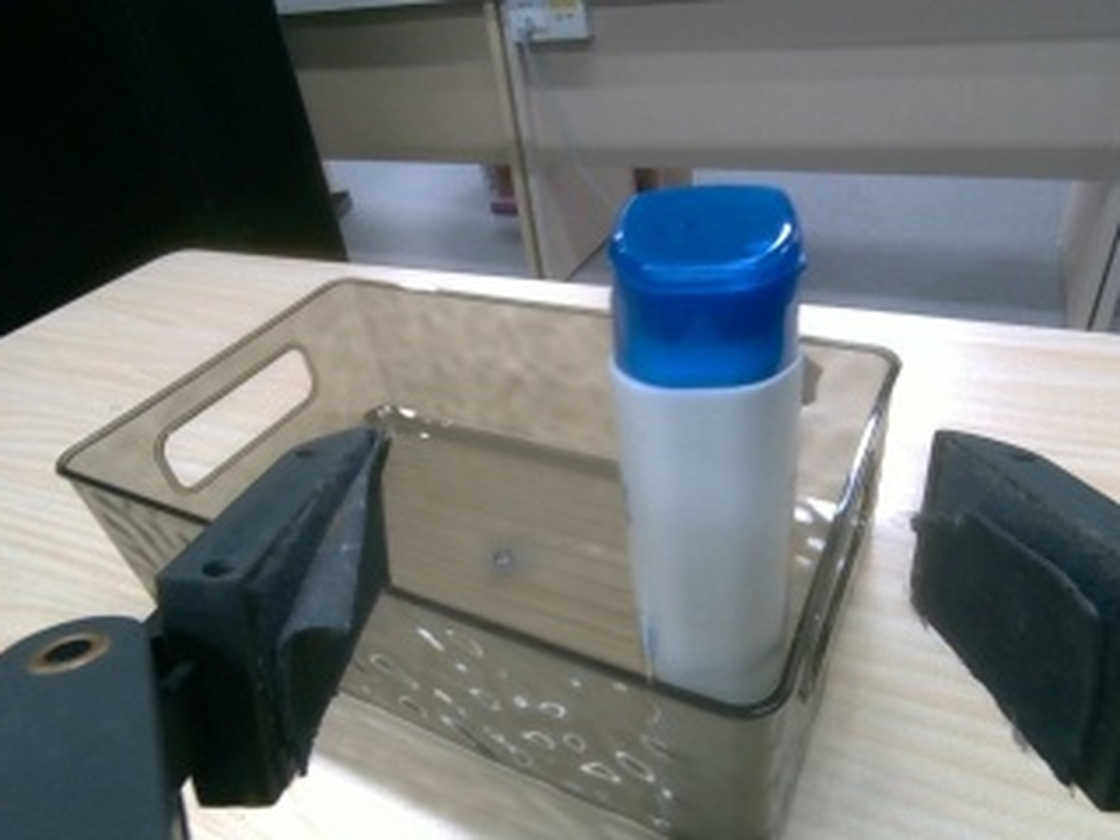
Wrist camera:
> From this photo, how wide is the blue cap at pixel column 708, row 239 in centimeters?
2.8
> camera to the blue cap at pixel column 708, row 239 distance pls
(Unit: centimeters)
12.1
